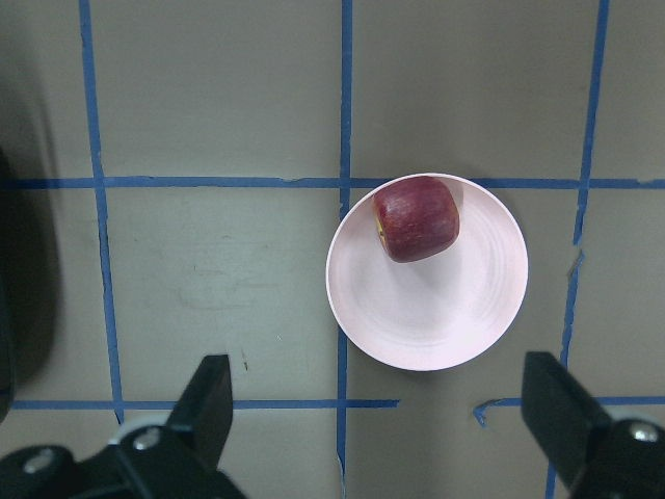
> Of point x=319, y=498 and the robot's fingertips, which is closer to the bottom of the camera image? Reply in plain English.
Point x=319, y=498 is nearer the bottom of the camera image than the robot's fingertips.
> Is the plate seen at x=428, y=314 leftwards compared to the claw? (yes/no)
no
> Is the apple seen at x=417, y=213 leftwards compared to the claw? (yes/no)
no
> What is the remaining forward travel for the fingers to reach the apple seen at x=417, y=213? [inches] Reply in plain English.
The approach-axis offset between the TCP and the apple seen at x=417, y=213 is 10 in.
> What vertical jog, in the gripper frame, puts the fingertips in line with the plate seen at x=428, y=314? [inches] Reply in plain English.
The up/down move of the end effector in its own frame that lines it up with the plate seen at x=428, y=314 is 4 in down.
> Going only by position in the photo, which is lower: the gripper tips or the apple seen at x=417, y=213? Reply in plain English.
The gripper tips are lower in the photo.
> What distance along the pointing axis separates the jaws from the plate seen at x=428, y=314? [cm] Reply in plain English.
Depth-wise, along the approach, the plate seen at x=428, y=314 lies in front of the fingers by 33 cm.
